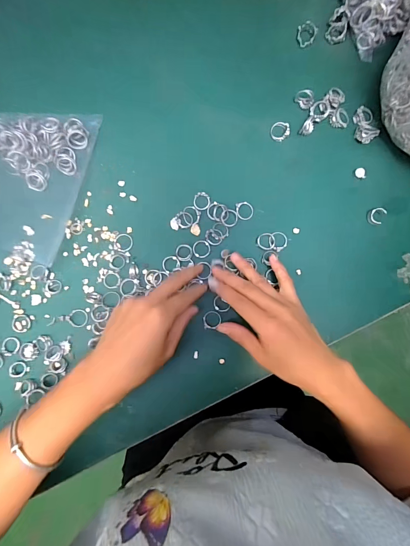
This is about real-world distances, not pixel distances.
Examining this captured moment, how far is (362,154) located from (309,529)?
14.51 inches

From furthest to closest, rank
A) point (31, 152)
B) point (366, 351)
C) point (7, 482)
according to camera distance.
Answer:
point (366, 351) > point (31, 152) > point (7, 482)

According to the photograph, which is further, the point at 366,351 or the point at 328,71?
the point at 366,351

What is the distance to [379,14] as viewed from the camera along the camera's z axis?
352 mm

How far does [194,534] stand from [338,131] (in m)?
0.417

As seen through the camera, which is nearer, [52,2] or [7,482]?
[7,482]

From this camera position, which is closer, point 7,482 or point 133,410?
point 7,482

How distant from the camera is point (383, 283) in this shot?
35.8 centimetres

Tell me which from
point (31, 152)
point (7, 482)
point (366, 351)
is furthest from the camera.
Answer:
point (366, 351)

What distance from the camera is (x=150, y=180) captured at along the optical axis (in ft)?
1.185

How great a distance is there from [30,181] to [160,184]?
5.97 inches

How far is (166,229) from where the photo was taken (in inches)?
14.00

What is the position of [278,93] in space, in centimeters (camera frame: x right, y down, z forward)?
(8.9, -21.7, 36.3)

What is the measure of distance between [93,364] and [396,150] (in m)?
0.403

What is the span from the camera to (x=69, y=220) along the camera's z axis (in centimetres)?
35.5

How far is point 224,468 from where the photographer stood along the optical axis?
0.831ft

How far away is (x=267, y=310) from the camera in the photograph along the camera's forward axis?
29.5 centimetres

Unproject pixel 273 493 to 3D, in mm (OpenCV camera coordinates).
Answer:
(48, 154, 210)

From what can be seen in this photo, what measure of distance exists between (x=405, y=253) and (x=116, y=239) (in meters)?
0.343

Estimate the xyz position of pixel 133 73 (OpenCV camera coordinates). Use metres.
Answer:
(-0.089, -0.247, 0.370)

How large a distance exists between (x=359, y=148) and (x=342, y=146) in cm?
2.0

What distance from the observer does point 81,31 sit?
1.210ft

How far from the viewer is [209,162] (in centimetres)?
36.4
